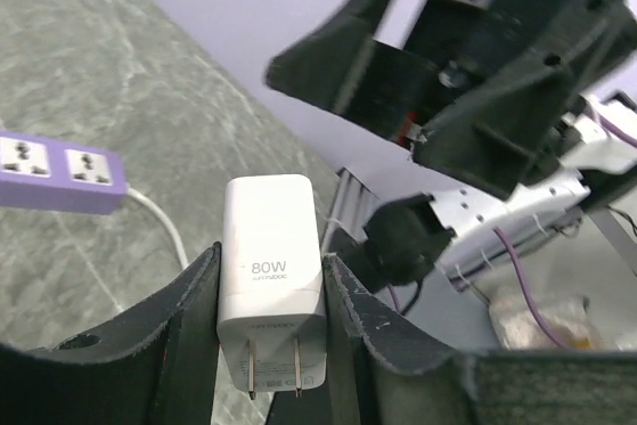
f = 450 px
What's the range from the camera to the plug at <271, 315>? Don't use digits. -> Twelve centimetres.
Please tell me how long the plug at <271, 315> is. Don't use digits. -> Seven centimetres.
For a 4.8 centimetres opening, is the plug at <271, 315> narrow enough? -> Yes.
